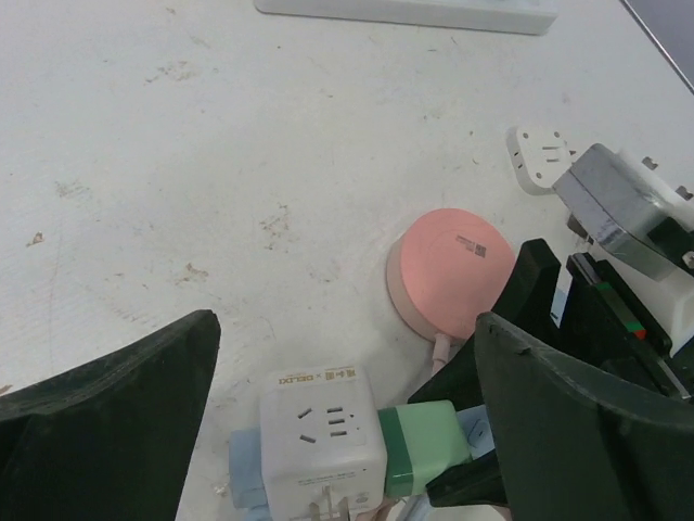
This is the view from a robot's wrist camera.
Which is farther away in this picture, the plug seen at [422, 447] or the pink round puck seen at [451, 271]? It's the pink round puck.
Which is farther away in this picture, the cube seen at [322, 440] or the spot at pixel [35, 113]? It's the spot at pixel [35, 113].
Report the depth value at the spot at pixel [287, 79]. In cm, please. Around 38.6 cm.
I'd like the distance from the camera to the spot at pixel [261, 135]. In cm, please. Roughly 36.4 cm from the viewpoint.
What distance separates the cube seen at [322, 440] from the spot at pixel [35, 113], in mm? My estimate is 290 mm.
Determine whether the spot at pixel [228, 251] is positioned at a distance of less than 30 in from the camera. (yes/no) yes
